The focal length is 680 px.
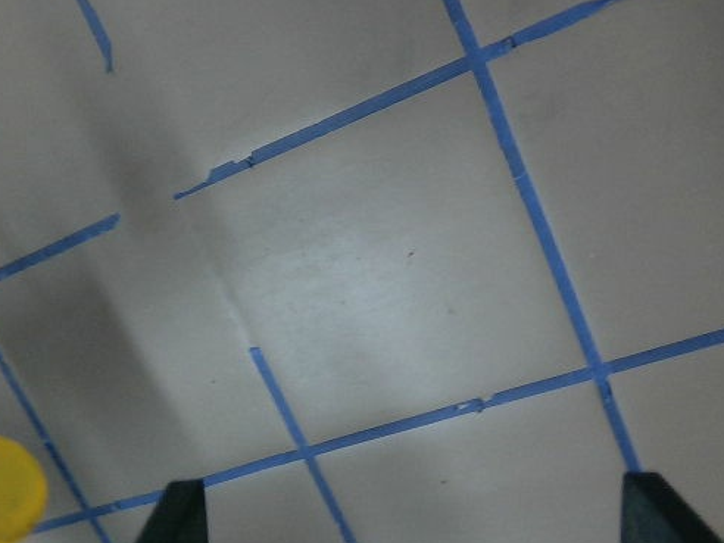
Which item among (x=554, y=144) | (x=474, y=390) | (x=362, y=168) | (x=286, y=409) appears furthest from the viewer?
(x=286, y=409)

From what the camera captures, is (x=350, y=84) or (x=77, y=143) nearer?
(x=350, y=84)

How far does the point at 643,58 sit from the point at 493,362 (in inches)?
9.29

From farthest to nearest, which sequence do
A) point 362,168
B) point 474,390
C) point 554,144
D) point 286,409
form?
point 286,409 → point 474,390 → point 362,168 → point 554,144

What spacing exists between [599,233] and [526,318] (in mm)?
81

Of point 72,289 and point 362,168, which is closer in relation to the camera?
point 362,168

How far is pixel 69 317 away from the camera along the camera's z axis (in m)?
0.585

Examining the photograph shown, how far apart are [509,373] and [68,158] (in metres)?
0.381

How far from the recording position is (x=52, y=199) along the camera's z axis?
551 mm

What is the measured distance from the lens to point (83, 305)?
0.578m

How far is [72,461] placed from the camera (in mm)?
637

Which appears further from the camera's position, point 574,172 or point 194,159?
point 194,159

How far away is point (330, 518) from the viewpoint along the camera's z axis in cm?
59.6

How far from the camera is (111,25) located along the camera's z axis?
0.492 metres

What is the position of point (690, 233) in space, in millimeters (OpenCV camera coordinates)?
(220, -26, 458)

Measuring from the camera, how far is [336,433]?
567mm

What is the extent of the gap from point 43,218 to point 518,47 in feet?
1.298

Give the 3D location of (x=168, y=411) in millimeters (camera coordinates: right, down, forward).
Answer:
(-167, 121, 595)

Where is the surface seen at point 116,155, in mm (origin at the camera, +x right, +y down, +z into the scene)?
(-190, -90, 526)

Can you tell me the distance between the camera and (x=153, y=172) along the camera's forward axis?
0.524 metres

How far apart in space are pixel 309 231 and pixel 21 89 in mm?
252

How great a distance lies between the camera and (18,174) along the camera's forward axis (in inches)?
21.66

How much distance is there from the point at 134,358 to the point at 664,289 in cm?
42.2
